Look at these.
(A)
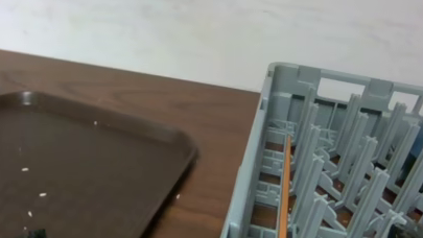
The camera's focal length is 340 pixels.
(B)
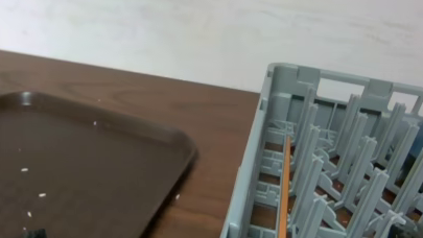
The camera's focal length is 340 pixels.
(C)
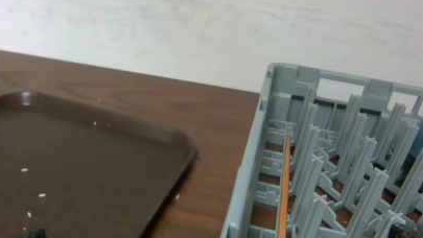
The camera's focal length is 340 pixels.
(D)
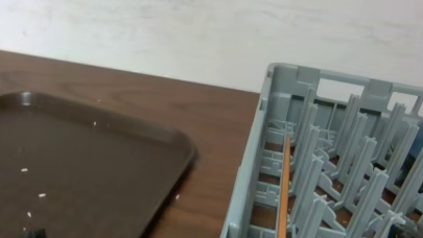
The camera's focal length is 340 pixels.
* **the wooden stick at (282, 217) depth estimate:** 312 mm.
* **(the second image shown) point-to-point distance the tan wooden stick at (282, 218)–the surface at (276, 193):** 43 mm.
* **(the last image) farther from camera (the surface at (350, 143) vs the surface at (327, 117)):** The surface at (327, 117).
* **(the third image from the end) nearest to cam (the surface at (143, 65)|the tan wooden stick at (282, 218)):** The tan wooden stick at (282, 218).
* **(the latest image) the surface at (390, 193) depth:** 382 mm.
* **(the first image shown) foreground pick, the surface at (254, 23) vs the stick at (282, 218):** The stick at (282, 218).
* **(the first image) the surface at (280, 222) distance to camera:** 307 mm.
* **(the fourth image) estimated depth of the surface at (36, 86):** 545 mm.
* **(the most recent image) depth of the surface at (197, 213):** 337 mm.
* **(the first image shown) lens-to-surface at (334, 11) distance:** 546 mm.
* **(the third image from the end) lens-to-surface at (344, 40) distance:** 562 mm.
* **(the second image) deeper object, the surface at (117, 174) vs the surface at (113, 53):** The surface at (113, 53).
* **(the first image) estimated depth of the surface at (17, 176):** 350 mm.
